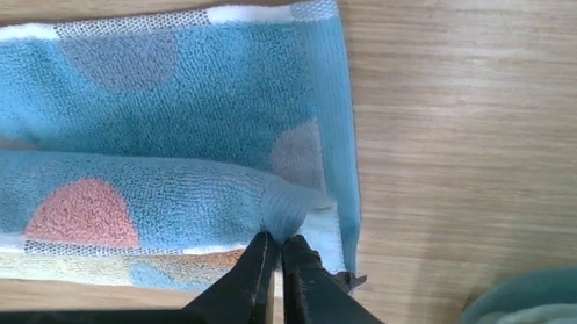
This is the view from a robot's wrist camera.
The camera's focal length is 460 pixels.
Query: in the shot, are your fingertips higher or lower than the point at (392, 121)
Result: Lower
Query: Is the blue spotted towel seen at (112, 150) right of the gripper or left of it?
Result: left
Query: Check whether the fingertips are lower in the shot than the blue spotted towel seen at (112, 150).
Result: Yes
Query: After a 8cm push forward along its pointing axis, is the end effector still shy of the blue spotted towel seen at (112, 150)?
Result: No
